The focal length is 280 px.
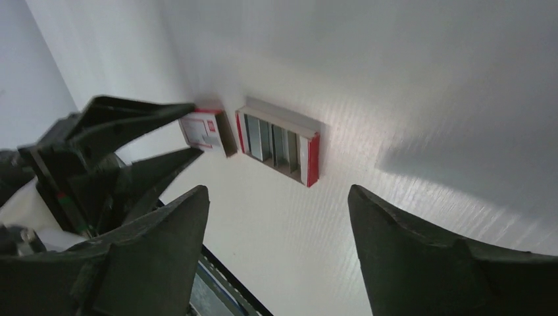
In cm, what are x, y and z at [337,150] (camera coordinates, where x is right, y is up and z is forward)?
(3.3, 0.5, 16.8)

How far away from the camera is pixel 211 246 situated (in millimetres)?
444

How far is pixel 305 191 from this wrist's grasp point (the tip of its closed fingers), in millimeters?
62

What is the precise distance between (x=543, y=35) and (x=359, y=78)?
6.6cm

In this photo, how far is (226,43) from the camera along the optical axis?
192 millimetres

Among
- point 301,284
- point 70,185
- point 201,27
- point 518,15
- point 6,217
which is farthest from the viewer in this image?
point 301,284

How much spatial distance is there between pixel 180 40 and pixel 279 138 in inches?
4.82

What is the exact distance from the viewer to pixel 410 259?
7.9 cm

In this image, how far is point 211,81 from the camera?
8.89 inches

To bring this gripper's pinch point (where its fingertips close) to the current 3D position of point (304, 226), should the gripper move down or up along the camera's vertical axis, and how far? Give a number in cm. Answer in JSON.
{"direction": "down", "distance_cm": 3.8}

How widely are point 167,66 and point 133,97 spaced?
135mm

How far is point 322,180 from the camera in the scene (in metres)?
0.189

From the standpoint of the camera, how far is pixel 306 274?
26.5 centimetres

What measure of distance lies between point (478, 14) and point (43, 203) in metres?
0.220

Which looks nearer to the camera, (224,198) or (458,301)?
(458,301)

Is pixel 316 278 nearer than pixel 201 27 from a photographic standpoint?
No

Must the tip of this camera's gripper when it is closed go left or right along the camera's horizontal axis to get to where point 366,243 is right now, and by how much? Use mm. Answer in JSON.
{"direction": "right", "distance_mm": 37}

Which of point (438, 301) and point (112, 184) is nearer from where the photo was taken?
point (438, 301)

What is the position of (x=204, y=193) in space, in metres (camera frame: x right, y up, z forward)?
(-0.037, -0.017, 0.137)

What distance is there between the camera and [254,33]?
16.9cm

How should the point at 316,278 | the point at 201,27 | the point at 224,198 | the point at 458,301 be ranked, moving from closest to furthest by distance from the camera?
the point at 458,301 → the point at 201,27 → the point at 316,278 → the point at 224,198

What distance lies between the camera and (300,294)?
298 mm

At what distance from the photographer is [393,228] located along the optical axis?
0.297ft

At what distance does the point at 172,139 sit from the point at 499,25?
32.6 centimetres

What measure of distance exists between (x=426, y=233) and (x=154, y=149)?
40.6 centimetres

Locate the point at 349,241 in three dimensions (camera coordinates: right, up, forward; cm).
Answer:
(4.8, -5.9, 19.9)

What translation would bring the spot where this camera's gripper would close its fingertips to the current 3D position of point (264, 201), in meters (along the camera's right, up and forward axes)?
(-0.013, -0.022, 0.107)
